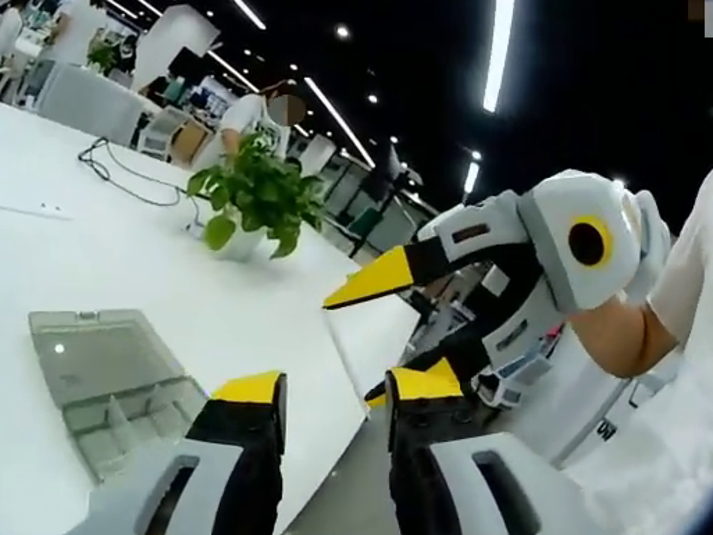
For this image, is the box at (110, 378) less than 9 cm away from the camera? Nope.
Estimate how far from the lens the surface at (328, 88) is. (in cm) Its depth is about 446.9 cm.
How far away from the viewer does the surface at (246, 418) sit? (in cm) That's 7.2 cm.
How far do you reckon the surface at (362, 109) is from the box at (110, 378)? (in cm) Roughly 532.2 cm.
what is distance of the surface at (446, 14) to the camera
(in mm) I'd estimate 1836 mm.
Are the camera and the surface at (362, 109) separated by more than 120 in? Yep.
